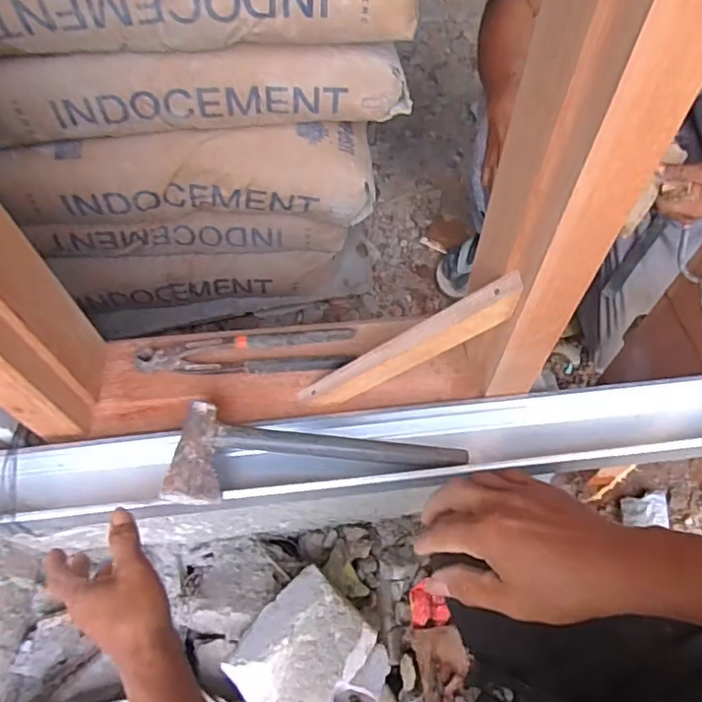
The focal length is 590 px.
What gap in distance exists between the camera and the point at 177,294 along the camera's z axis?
3.561 ft

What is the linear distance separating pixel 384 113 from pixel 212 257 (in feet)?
1.330

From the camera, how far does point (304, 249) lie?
101.3 centimetres

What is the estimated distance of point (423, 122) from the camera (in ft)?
4.944

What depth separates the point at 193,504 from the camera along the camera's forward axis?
21.40 inches

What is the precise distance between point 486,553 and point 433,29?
175.1 cm

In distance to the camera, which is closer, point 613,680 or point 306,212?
point 613,680

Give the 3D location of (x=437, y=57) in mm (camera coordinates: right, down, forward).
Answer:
(245, -831, 1632)

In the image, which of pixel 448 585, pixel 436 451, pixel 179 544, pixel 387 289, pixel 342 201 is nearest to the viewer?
pixel 448 585

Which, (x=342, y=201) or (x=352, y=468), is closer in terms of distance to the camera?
(x=352, y=468)

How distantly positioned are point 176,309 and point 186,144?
1.350ft

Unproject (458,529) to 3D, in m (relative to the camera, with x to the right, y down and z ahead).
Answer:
(0.067, 0.111, 0.371)

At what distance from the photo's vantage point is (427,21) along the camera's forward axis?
1736 mm

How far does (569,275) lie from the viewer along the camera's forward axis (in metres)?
0.415

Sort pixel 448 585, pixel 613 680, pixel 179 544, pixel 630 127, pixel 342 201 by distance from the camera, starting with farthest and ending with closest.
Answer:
pixel 179 544, pixel 342 201, pixel 613 680, pixel 448 585, pixel 630 127

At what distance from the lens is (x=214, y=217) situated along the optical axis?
960 millimetres

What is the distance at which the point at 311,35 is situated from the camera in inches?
26.79

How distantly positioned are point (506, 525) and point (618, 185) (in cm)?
20.9

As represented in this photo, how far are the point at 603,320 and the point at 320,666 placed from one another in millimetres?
749

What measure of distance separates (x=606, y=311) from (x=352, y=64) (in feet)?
2.068

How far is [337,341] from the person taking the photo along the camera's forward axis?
626mm

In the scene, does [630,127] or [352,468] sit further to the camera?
[352,468]

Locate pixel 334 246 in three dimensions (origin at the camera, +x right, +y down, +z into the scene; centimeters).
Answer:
(-3.0, -18.8, 104.2)
